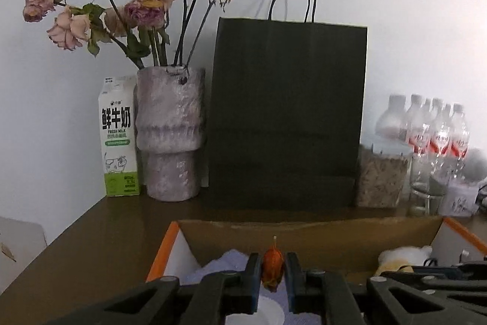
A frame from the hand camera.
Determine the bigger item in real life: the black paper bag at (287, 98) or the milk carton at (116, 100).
black paper bag
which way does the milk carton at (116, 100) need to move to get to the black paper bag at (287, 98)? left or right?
right
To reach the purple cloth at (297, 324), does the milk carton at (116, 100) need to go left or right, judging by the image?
right
